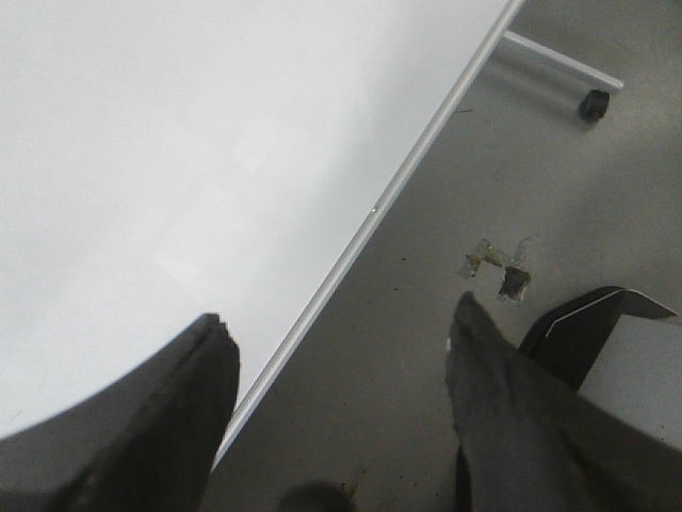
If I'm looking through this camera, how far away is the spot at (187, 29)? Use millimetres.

316 millimetres

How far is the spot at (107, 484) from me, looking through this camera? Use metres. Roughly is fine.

0.07 metres

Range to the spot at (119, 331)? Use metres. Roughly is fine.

0.35 metres

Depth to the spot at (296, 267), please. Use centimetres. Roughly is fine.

43 centimetres

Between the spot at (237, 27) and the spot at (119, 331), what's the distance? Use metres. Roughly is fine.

0.21 metres

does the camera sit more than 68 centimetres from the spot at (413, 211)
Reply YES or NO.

YES

